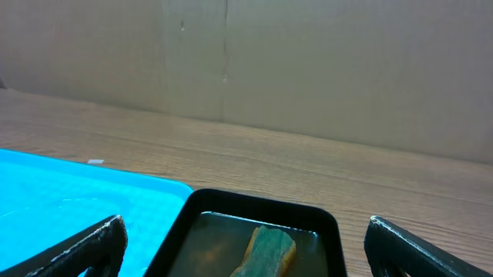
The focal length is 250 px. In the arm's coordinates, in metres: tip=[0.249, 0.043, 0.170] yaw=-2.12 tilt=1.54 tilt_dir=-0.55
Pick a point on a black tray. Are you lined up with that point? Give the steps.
Black tray: pixel (202, 248)
Spot straight below the gripper: below the picture
Gap right in the picture ≈ -0.035 m
Gap up in the picture ≈ 0.134 m
Picture right, in the arm's axes = (cos(yaw), sin(yaw)) = (cos(-2.12), sin(-2.12)) = (-0.522, -0.853)
Picture up, in the arm's axes = (-sin(yaw), cos(yaw)) = (0.853, -0.522)
Move = gap right * picture right + gap up * picture up = -0.035 * (-0.522, -0.853) + 0.134 * (0.853, -0.522) = (0.133, -0.040) m
Goal = tip + move = (0.249, 0.043) + (0.133, -0.040) = (0.382, 0.003) m
Length of the move = sqrt(0.133^2 + (-0.040)^2) = 0.139 m
Lined up (within 0.02 m)? 0.139 >= 0.02, so no
